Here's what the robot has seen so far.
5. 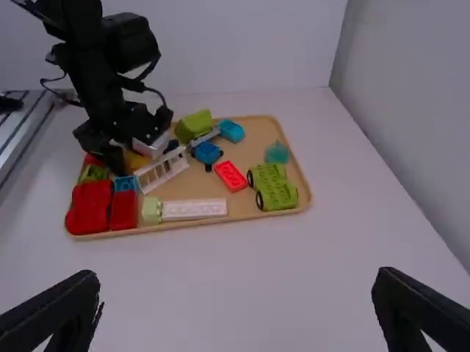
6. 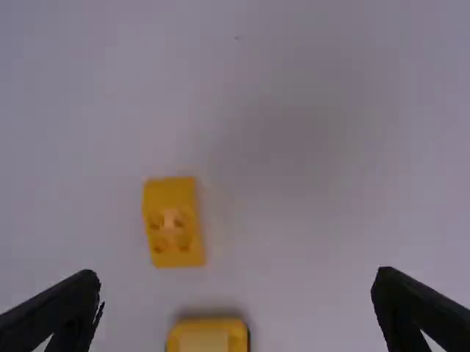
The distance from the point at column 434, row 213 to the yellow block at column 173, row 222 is 17 centimeters.
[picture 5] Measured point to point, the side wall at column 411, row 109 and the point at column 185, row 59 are 47 centimeters apart.
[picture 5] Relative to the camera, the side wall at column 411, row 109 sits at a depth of 49 centimeters.
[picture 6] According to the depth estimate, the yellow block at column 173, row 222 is 17 centimeters from the camera.
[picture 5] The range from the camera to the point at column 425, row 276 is 37 centimeters.
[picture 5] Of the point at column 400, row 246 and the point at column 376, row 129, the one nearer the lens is the point at column 400, row 246.
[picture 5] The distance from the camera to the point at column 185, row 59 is 65 centimeters.
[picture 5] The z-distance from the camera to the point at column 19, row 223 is 43 centimeters.
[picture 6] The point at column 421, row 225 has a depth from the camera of 19 centimeters.
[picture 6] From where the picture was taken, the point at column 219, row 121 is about 18 centimeters away.
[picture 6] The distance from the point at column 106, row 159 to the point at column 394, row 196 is 19 centimeters.
